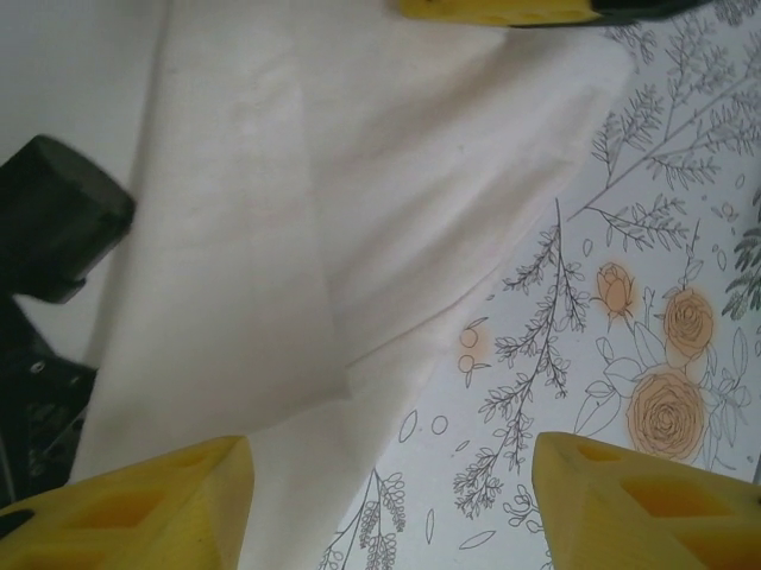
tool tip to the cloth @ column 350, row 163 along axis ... 9.1 cm
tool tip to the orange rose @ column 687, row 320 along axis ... 9.7 cm
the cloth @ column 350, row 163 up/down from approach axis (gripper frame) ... up by 4.0 cm
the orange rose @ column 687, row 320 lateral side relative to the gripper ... right
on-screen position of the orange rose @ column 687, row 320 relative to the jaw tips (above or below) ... above
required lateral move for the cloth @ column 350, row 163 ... left
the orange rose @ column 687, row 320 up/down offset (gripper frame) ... down by 2.5 cm
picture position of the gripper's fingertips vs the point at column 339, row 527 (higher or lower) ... higher
